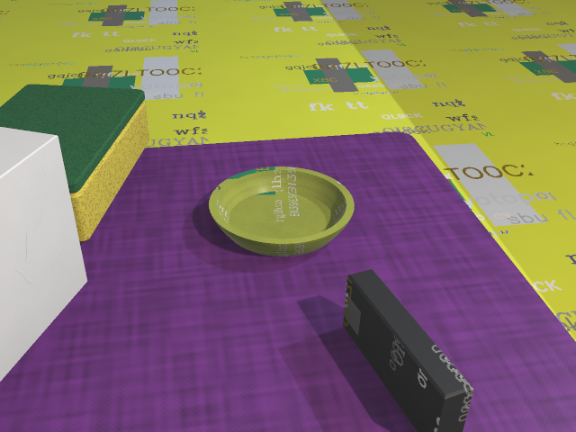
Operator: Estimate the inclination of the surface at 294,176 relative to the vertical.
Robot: 25 degrees
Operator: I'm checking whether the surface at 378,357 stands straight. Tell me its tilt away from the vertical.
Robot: 0 degrees
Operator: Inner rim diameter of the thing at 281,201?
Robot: 0.064 m
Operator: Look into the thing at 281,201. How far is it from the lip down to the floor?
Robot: 0.010 m
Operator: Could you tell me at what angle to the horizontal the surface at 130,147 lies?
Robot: 90 degrees
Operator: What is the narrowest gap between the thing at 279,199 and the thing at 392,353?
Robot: 0.043 m
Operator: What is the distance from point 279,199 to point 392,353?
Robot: 0.134 m
